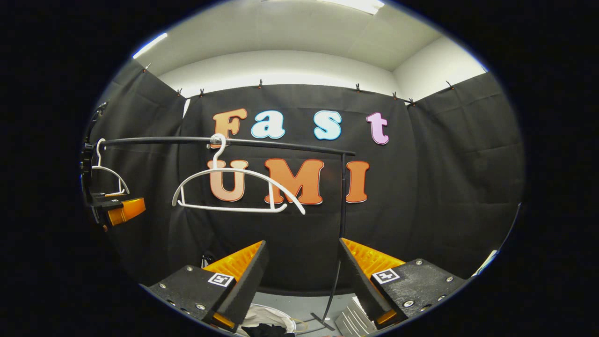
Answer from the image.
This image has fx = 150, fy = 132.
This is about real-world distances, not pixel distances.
What distance separates pixel (350, 179) from pixel (395, 170)?
approx. 0.393 metres
From this vantage point, how far off is pixel (350, 179)?
approx. 0.973 metres
Estimate the true distance between pixel (362, 128) and pixel (278, 201).
approx. 0.842 metres
Range to pixel (314, 168)?
approx. 0.958 metres
Looking at this photo, what's the depth of pixel (395, 170)?
approx. 0.989 metres
